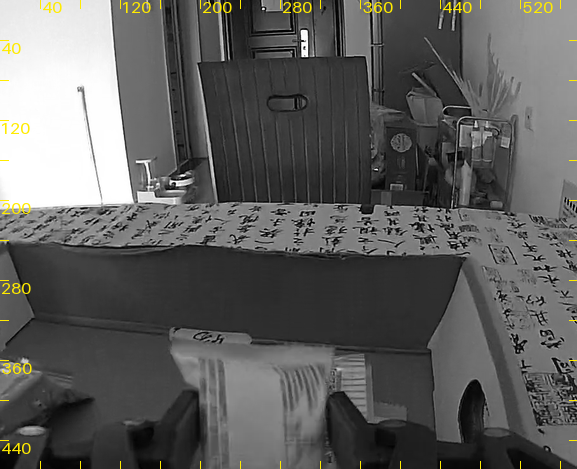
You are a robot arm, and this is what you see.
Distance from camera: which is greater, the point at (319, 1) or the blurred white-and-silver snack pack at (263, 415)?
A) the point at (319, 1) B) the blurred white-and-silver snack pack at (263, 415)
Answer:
A
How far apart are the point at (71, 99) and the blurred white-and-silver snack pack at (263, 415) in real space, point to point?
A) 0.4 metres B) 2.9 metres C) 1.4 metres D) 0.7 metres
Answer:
B
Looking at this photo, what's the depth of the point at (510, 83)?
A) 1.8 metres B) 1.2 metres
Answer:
A
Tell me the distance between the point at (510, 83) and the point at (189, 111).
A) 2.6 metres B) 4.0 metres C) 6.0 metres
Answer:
A
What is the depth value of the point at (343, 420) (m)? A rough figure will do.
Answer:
0.1 metres.
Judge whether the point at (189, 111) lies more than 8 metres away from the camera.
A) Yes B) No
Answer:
B
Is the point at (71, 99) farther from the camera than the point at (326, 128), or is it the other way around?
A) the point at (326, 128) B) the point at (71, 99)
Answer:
B
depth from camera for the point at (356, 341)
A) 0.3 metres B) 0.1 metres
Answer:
A
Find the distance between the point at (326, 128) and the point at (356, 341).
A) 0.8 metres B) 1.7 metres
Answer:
A
